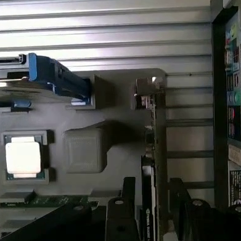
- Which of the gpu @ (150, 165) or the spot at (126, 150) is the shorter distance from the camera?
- The gpu @ (150, 165)
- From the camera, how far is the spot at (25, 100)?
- Approximately 27.9 cm
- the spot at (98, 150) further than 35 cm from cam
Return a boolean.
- False
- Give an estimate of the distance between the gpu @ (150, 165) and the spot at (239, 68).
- Approximately 13.1 cm
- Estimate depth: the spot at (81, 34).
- Approximately 30.8 cm
